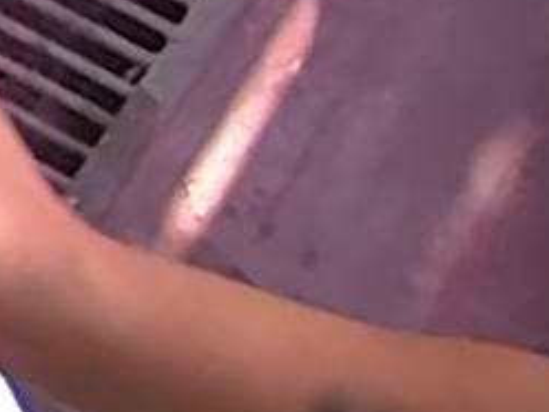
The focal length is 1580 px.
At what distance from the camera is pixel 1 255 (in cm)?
49.3

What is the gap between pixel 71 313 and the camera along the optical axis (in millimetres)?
499

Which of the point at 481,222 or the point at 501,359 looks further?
the point at 481,222

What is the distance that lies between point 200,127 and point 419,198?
0.27 m

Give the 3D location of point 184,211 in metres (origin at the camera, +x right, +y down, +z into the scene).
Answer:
(-0.098, 0.006, 1.745)

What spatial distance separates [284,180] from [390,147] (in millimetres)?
149

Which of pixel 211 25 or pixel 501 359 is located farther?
pixel 211 25

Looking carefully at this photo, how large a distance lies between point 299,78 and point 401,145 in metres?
0.14

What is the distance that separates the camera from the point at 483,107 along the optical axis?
1928 mm

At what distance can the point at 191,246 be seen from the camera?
5.726 ft

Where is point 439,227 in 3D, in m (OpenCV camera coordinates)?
(0.185, 0.023, 1.841)

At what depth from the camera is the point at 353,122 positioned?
1857mm

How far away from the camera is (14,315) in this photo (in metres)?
0.50

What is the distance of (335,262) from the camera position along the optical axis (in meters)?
1.78

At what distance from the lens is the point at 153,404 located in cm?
50.9

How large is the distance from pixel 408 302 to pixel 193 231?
261 millimetres

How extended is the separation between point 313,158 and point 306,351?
129.9 centimetres

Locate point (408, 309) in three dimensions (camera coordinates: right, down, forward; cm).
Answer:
(14.8, 11.4, 181.9)

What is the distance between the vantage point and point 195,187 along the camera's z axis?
1752 mm

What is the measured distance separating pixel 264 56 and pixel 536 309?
441 mm
